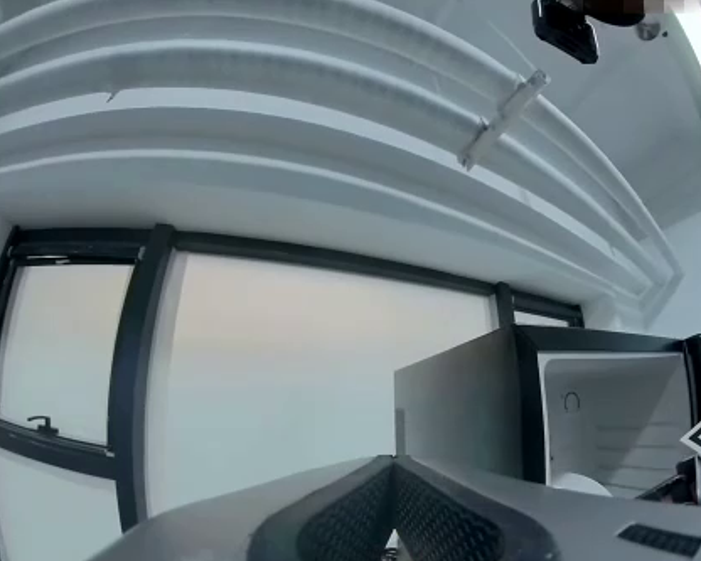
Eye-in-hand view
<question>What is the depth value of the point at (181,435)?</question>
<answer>71.3 cm</answer>
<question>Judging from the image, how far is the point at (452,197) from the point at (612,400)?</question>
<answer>97.8 cm</answer>
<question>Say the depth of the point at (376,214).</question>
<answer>91.9 cm</answer>
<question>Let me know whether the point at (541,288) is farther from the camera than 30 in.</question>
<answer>yep</answer>
